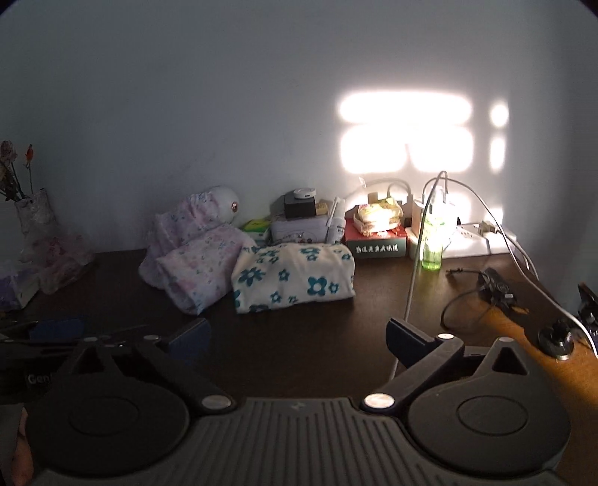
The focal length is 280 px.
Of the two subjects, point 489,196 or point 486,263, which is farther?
point 489,196

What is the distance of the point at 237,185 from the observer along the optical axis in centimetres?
53.9

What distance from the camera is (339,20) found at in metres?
0.361

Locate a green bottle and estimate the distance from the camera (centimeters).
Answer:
(434, 239), 40.3 centimeters

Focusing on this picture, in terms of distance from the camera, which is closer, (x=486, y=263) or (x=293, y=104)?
(x=486, y=263)

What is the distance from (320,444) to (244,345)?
0.943 ft

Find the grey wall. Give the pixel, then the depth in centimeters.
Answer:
(224,112), 47.2 centimeters

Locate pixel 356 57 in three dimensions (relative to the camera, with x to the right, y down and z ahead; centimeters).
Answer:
(9.8, -34.8, 39.5)

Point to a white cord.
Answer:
(410, 295)

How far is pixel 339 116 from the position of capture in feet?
1.491

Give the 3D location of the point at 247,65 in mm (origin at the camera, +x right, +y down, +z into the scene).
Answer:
(-100, -349, 422)

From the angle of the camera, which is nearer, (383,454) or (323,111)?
(383,454)

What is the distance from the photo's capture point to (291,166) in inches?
20.08

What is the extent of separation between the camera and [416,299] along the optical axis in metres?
0.350

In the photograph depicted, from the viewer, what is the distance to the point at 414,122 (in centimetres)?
43.7

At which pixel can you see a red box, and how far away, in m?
(376, 239), 0.446 m

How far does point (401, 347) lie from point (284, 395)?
0.173 m

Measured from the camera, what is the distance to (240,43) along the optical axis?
0.399 m

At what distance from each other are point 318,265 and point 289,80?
1.118ft

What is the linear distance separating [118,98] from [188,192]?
0.296 metres

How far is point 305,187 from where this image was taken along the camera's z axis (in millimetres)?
526

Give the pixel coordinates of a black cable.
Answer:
[493,288]
